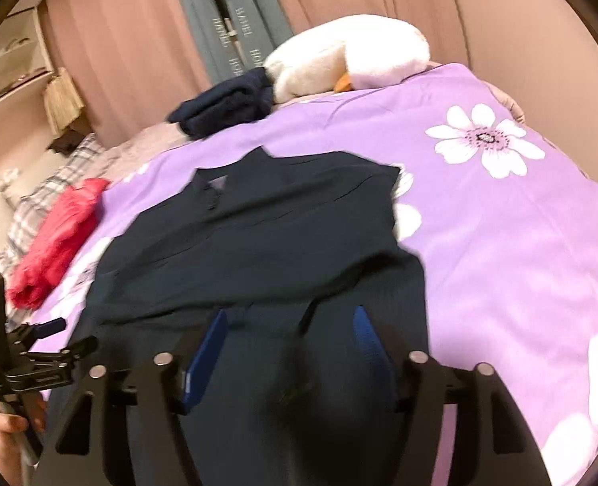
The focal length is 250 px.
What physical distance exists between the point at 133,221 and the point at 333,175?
1.468 feet

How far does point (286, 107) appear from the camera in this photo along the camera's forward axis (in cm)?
54.3

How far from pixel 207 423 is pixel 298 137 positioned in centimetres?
52.3

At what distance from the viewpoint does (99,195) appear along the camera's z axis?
2.094 ft

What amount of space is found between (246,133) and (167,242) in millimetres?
344

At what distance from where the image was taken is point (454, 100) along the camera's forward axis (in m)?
0.399

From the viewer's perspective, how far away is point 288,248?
233 millimetres

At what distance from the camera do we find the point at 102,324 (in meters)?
0.275

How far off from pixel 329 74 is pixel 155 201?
1.843ft

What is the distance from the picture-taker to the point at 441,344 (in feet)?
0.495

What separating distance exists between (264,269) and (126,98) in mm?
1604

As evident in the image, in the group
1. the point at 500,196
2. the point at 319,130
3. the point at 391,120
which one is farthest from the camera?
the point at 319,130

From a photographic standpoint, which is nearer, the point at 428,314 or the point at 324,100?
the point at 428,314

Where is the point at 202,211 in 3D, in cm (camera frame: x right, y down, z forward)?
(-16.8, -5.6, 40.3)

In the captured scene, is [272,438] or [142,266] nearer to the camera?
[272,438]

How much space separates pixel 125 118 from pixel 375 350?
1.774m

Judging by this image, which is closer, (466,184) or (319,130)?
(466,184)

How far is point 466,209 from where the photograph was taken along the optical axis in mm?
231

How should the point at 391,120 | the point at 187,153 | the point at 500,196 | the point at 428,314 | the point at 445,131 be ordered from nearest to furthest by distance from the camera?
1. the point at 428,314
2. the point at 500,196
3. the point at 445,131
4. the point at 391,120
5. the point at 187,153

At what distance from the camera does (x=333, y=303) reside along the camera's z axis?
0.199 m

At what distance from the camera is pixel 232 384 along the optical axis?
17.0 centimetres

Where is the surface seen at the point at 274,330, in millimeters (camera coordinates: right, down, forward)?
(-21, 73, 196)

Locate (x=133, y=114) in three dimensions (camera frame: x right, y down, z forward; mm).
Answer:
(-1037, -816, 1129)
